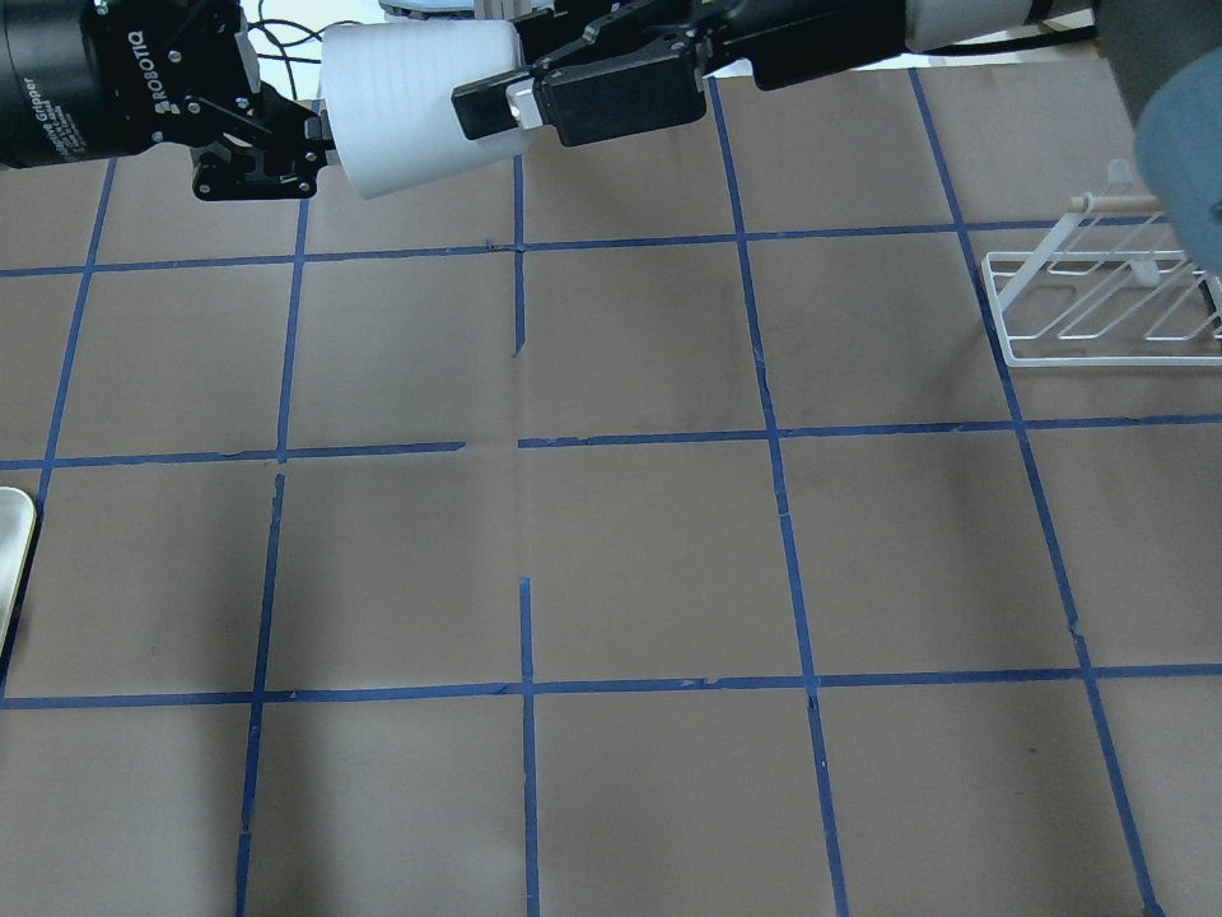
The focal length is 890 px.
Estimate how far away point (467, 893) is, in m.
0.72
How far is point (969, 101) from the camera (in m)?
1.03
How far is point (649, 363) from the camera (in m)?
0.91
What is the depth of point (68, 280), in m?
0.99
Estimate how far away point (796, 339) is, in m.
0.92
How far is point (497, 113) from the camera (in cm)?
36.9
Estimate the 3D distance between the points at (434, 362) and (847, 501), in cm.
43.0
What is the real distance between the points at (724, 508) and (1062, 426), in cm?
34.2
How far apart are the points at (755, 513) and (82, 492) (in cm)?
66.1
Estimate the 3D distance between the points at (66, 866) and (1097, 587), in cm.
92.7
